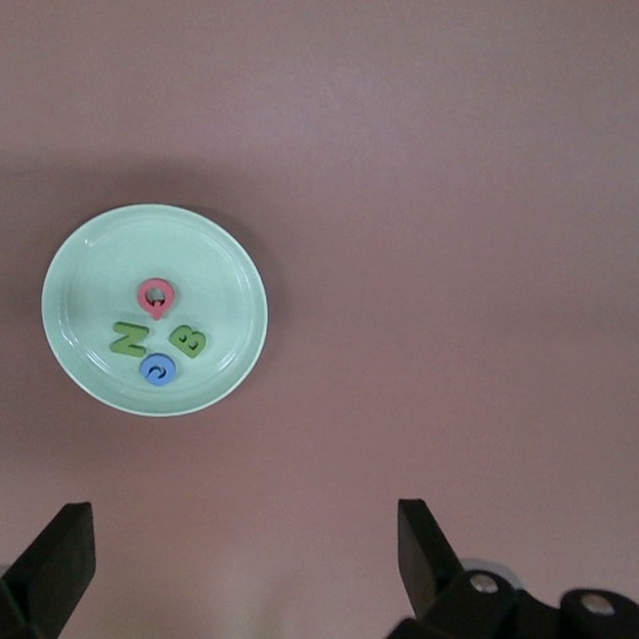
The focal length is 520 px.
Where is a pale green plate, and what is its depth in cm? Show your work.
Position in the image: (131, 245)
Opposite edges: (43, 310), (266, 310)
Size in the image = 266 - 43 = 223 px
Real size ≈ 19.6 cm
Depth = focal length · real size / size in the image = 520 · 19.6 / 223 = 45.7 cm
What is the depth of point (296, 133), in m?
0.440
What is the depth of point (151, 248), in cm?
45.8
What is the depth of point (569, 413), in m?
0.556
